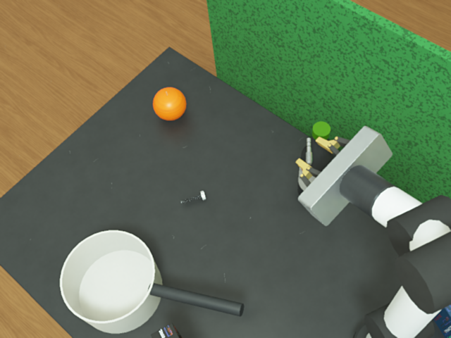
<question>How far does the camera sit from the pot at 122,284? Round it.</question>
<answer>About 104 cm.</answer>
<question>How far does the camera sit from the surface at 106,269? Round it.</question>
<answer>About 106 cm.</answer>
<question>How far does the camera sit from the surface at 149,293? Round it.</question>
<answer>About 93 cm.</answer>
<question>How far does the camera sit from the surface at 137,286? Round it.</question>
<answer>About 103 cm.</answer>
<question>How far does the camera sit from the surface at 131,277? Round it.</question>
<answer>About 104 cm.</answer>
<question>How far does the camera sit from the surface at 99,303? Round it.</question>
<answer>About 102 cm.</answer>
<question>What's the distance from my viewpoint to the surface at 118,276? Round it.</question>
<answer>About 105 cm.</answer>
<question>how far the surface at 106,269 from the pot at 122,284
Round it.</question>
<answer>About 5 cm.</answer>
